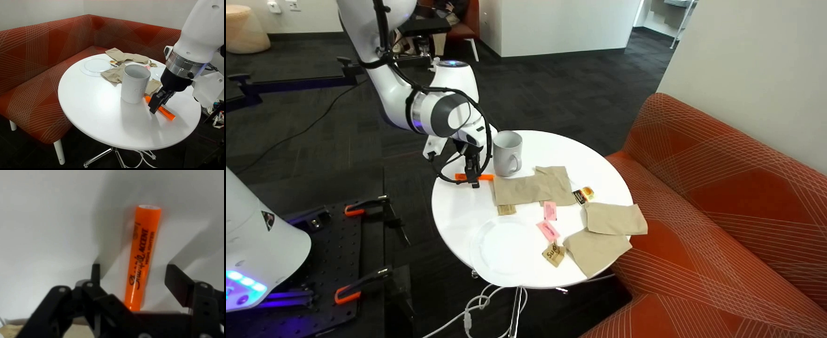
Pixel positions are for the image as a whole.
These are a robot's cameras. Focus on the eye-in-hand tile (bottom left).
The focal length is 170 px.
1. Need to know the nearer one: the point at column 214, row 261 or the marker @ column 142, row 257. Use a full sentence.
The point at column 214, row 261 and the marker @ column 142, row 257 differ in depth, and the closer of them is the marker @ column 142, row 257.
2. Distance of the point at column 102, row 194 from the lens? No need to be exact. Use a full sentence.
The point at column 102, row 194 is at a depth of 13 cm.
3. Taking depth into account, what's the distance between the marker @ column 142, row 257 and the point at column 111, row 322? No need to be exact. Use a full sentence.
The point at column 111, row 322 lies at a distance from the marker @ column 142, row 257 of about 7 cm.
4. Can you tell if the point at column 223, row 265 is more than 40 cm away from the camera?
No.
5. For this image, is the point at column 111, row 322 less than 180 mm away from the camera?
Yes.
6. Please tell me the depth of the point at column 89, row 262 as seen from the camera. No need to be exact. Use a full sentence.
The distance between the lens and the point at column 89, row 262 is 16 cm.
